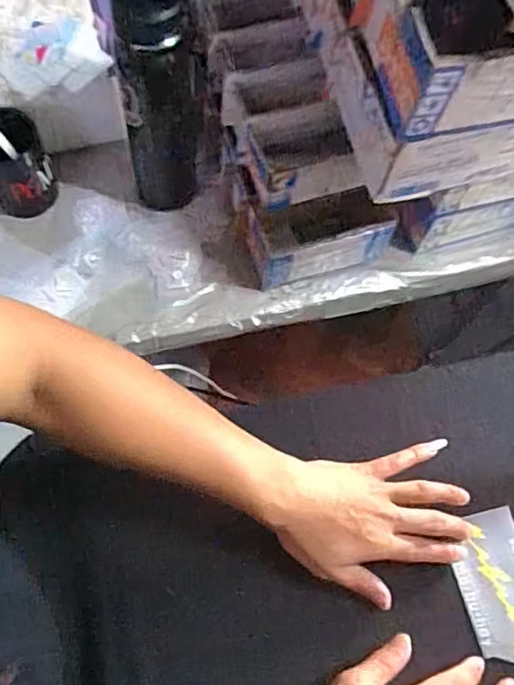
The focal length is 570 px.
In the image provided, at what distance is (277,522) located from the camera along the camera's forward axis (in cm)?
44.3

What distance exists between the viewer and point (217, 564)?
47.7cm

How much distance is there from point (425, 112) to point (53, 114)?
0.47 m

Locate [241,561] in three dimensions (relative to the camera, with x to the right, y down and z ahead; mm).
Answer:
(-16, 197, 479)

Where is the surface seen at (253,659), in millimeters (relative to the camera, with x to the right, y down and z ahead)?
(-4, 273, 449)

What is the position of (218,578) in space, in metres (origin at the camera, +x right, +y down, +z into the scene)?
(-0.036, 0.211, 0.473)

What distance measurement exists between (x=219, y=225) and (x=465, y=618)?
0.55m

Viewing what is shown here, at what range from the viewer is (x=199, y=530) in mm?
488

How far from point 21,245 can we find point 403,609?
25.48 inches

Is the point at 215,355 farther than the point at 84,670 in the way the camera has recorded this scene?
Yes

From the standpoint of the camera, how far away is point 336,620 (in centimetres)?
46.5

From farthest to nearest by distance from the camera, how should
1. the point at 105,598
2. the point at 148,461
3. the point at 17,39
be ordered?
the point at 17,39 > the point at 105,598 > the point at 148,461

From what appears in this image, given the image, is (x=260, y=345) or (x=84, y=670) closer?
(x=84, y=670)

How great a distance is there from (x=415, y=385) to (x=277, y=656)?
0.29 meters

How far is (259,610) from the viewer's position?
1.528 ft

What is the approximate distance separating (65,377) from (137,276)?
419 millimetres

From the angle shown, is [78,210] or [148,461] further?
[78,210]

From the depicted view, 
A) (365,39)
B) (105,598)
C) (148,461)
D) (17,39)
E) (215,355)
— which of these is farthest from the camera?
(215,355)

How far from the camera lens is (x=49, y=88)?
736 millimetres

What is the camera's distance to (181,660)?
1.452 feet

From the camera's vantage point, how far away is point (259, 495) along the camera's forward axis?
43.5cm

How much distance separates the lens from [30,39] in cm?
76.4

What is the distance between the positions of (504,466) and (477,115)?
308 millimetres
